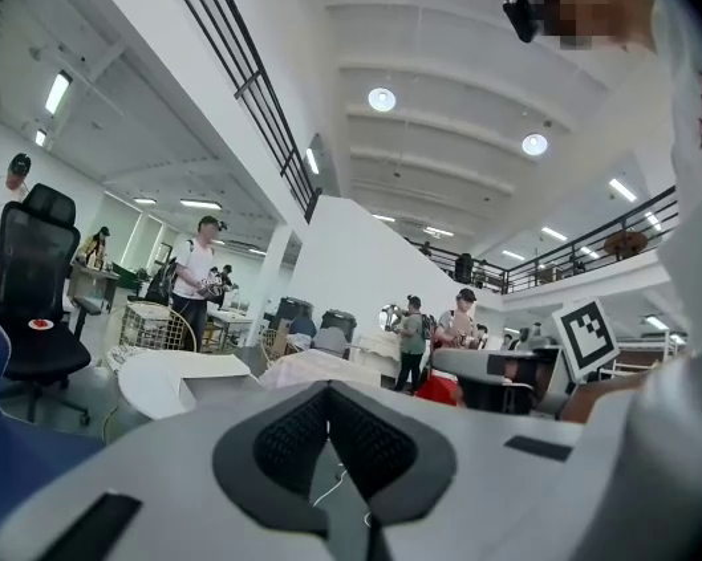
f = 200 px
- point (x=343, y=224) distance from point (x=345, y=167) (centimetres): 301
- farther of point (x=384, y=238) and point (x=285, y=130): point (x=384, y=238)
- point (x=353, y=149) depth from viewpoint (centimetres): 597
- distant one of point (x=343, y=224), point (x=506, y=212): point (x=506, y=212)
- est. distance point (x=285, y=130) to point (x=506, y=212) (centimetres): 744
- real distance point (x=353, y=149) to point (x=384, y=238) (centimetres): 378
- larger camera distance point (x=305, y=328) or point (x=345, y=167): point (x=345, y=167)
